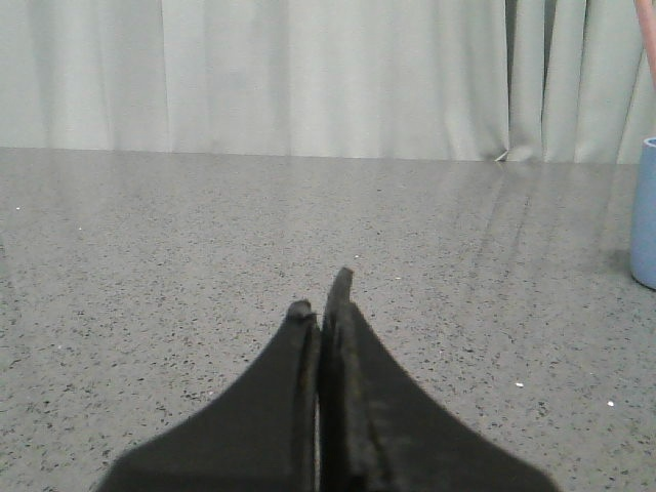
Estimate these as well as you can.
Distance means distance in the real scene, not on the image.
From point 322,142 to point 460,163 it is 8.5 inches.
The real-world distance between point 478,46 and point 383,244 is approximately 16.8 inches.
In this photo, of point 443,373 and point 460,163, the one closer to the camera is point 443,373.
From where the picture was taken, point 322,142 is about 30.9 inches away.
In camera coordinates, point 383,244 has a depth of 17.7 inches.
The range from the camera to point 623,445 is 9.0 inches.
Point 478,46 is at a depth of 28.8 inches.
